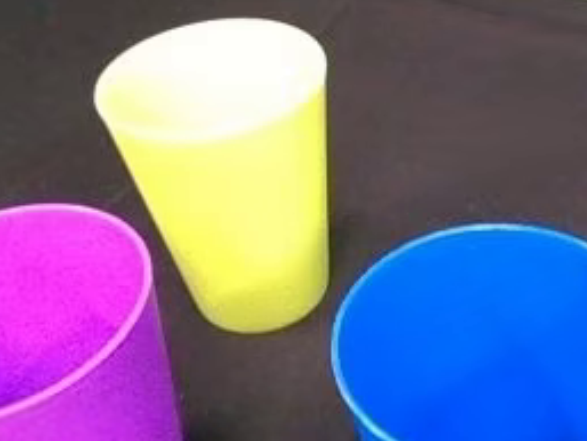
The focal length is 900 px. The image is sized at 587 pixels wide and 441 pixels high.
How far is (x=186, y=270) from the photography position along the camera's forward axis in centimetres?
27.8

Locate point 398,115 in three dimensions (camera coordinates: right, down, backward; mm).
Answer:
(44, -44, -373)

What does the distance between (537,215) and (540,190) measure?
0.014 metres

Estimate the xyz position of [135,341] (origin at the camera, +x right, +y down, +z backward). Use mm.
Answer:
(-31, 24, -186)

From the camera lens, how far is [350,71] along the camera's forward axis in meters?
0.406

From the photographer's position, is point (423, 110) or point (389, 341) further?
point (423, 110)

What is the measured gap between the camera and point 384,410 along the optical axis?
194 millimetres

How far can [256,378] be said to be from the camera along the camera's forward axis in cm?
27.6

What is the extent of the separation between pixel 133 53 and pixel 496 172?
0.463ft

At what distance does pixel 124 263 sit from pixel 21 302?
33 mm

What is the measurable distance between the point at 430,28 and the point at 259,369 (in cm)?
21.4

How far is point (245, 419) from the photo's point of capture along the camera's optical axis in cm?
26.4

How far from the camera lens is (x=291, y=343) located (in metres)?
0.284

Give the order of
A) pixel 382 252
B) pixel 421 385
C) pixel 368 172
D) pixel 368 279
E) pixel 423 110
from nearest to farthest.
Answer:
pixel 368 279
pixel 421 385
pixel 382 252
pixel 368 172
pixel 423 110

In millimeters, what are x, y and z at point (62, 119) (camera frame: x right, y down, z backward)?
(-98, -44, -409)

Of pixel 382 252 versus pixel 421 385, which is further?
pixel 382 252

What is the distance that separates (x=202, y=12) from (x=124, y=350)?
318 mm

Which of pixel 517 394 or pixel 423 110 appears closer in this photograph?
pixel 517 394

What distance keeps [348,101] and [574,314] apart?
8.41 inches

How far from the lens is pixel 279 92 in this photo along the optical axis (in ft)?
0.917

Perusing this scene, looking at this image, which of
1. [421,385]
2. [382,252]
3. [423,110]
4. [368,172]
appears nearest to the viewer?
[421,385]

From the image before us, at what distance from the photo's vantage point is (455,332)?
202 millimetres

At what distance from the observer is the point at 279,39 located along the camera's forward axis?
0.885 feet
